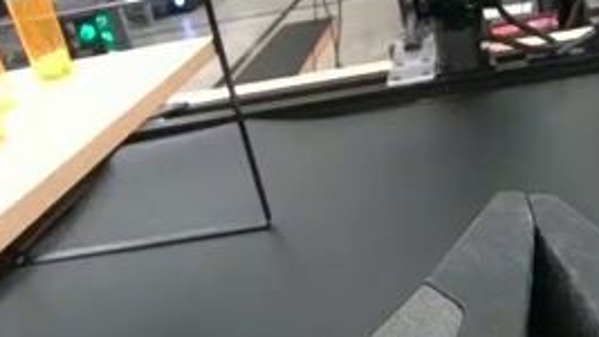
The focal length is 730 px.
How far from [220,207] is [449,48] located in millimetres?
290

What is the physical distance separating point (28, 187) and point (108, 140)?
0.067 metres

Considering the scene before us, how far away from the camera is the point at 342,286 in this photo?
462 millimetres

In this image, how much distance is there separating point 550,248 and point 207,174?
2.035 ft

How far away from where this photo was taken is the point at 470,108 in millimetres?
683

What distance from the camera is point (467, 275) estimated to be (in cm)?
7.7

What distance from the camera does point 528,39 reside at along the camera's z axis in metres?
0.762

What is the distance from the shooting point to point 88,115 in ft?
1.293

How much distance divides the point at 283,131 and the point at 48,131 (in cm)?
38.3

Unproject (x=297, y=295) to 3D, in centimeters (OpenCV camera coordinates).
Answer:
(0.1, 7.8, 46.6)

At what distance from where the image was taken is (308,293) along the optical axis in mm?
464

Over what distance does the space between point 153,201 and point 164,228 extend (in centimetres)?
6.1

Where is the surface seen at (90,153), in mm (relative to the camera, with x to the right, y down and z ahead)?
(-91, -7, 355)

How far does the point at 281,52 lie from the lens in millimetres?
4151

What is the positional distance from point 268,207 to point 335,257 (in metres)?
0.090

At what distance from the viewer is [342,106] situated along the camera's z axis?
760 mm

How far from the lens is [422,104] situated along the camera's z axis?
72.1cm

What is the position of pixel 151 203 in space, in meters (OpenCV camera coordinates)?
(-0.121, 0.028, 0.663)
